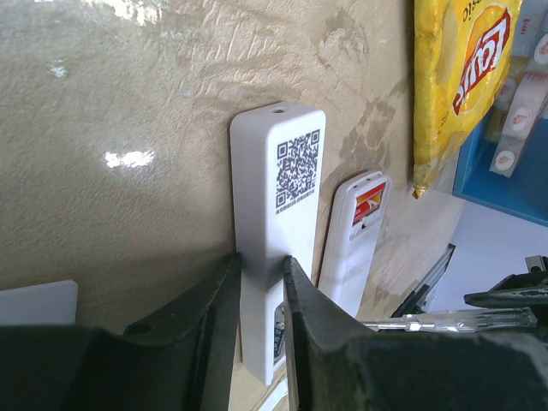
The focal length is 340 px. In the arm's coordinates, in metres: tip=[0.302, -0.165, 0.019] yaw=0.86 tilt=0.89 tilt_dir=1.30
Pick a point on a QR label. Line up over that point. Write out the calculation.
QR label: at (297, 153)
Where the gripper would land: (261, 263)
Offset right in the picture ≈ 0.010 m
Offset up in the picture ≈ 0.052 m
Picture right, in the arm's axes = (cos(yaw), sin(yaw)) = (cos(0.86), sin(0.86)) = (0.652, 0.758)
Picture up, in the arm's axes = (-sin(yaw), cos(yaw)) = (-0.758, 0.652)
Move = offset right · picture right + offset up · picture up = 0.010 · (0.652, 0.758) + 0.052 · (-0.758, 0.652) = (-0.033, 0.041) m
New position = tip + move = (0.302, -0.165) + (-0.033, 0.041) = (0.269, -0.124) m
Distance to move = √((-0.033)² + 0.041²) = 0.053 m
Already lined up (within 0.02 m)? 0.053 ≥ 0.02, so no
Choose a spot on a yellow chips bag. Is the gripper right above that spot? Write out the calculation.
Yellow chips bag: at (463, 38)
Where the gripper would land: (261, 263)
Offset right in the picture ≈ 0.203 m
Offset up in the picture ≈ 0.088 m
Picture right, in the arm's axes = (cos(yaw), sin(yaw)) = (cos(0.86), sin(0.86)) = (0.652, 0.758)
Picture up, in the arm's axes = (-sin(yaw), cos(yaw)) = (-0.758, 0.652)
Move = offset right · picture right + offset up · picture up = 0.203 · (0.652, 0.758) + 0.088 · (-0.758, 0.652) = (0.066, 0.211) m
New position = tip + move = (0.302, -0.165) + (0.066, 0.211) = (0.368, 0.046) m
Distance to move = √(0.066² + 0.211²) = 0.221 m
Lined up (within 0.02 m)? 0.221 ≥ 0.02, so no
